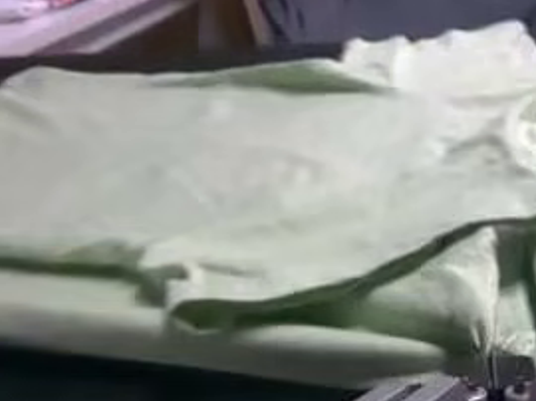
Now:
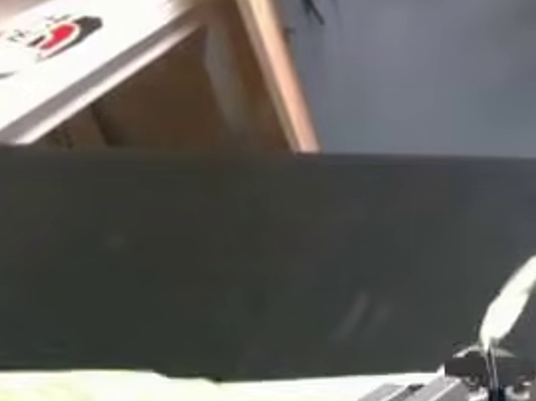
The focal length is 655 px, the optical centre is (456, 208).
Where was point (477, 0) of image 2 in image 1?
[442, 30]
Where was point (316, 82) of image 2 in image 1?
hidden
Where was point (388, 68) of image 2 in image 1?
hidden
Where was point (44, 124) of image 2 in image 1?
hidden
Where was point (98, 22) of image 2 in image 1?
out of view
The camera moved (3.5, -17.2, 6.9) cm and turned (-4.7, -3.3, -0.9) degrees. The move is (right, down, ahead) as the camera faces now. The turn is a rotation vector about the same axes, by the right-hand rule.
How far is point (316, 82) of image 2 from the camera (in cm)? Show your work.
Match in image 1: hidden, so can't triangulate
Depth by eye ~ 269.0 cm
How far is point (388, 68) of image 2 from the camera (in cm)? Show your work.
Match in image 1: hidden, so can't triangulate
Depth by eye ~ 271.3 cm
